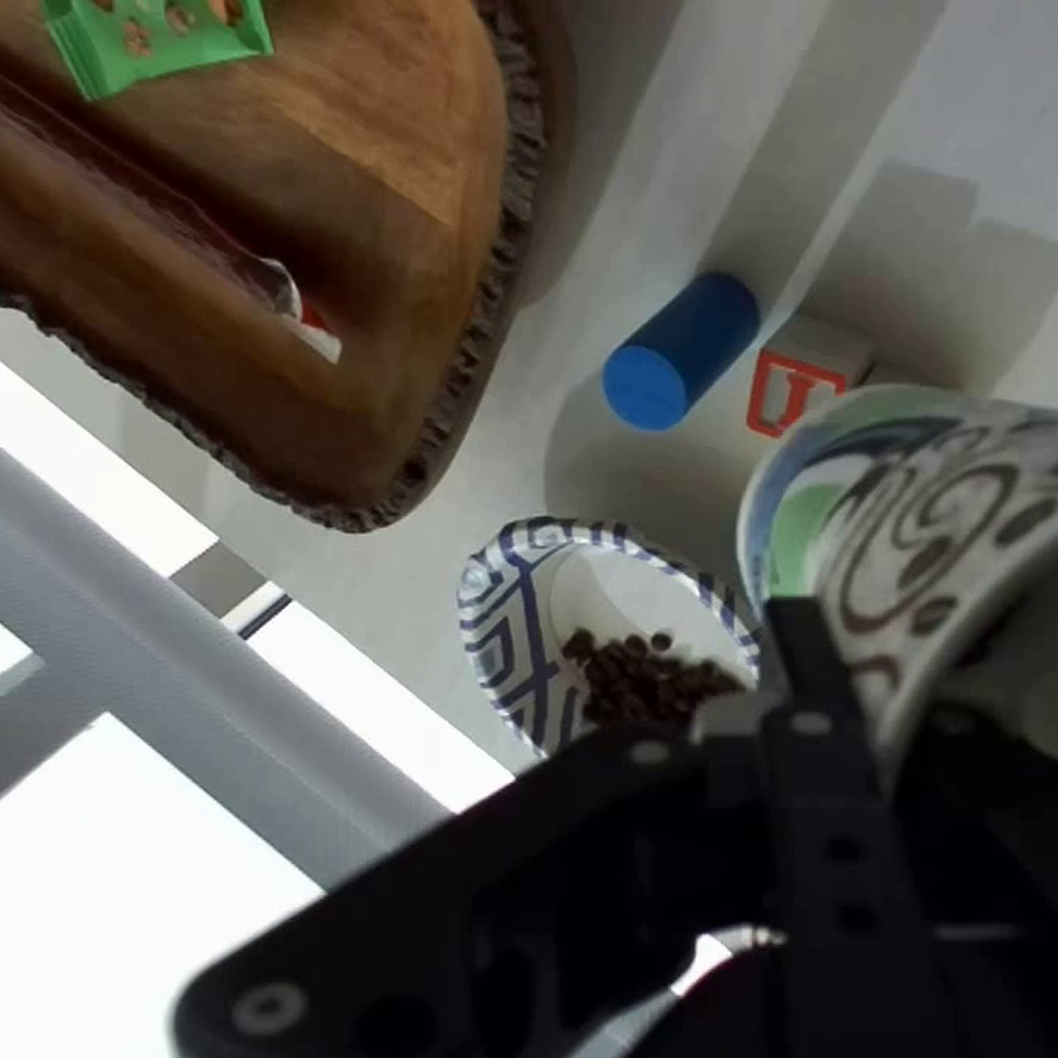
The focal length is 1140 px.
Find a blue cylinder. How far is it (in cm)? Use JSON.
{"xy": [668, 362], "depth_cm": 33.9}
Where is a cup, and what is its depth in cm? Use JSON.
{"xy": [987, 588], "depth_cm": 12.5}
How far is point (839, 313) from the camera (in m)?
0.370
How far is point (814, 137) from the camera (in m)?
0.344
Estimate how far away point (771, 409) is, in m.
0.365
